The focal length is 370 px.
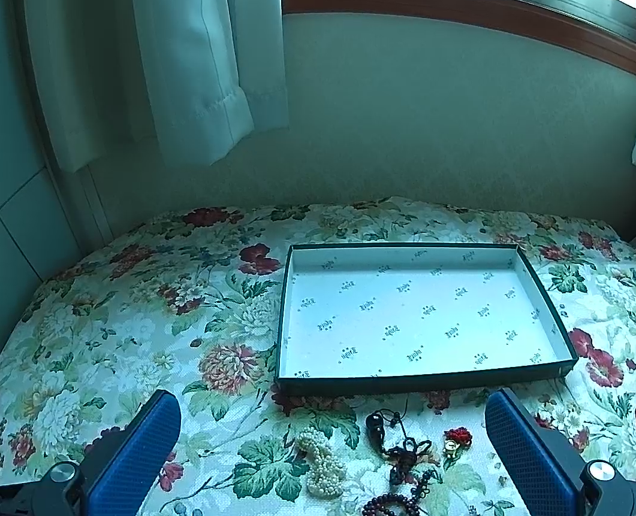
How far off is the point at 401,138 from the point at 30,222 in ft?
2.433

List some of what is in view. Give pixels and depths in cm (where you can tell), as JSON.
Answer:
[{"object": "red knot charm", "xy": [457, 437], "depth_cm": 29.8}, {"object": "black cord pendant", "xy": [376, 430]}, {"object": "empty shallow box", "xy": [562, 324]}, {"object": "pearl strand", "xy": [320, 464]}]

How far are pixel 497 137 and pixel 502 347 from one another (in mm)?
450

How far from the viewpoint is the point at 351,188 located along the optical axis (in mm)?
721

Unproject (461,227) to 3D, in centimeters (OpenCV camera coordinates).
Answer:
(24.1, -5.4, 59.0)

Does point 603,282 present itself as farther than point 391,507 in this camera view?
Yes

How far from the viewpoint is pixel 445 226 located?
58.7 cm

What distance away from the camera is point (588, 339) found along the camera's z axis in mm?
382

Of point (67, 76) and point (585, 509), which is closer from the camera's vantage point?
point (585, 509)

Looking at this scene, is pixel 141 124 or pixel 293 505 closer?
pixel 293 505

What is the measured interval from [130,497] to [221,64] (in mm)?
484

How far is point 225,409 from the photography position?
34.3 centimetres

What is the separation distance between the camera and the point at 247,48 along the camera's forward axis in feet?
1.534

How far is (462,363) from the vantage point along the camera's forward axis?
37.3 cm

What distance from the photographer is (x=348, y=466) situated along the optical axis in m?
0.292

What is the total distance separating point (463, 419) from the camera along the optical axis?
1.051ft

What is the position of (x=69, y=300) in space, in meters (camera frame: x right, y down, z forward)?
(-0.389, 0.056, 0.479)

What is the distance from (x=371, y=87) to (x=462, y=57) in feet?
0.578
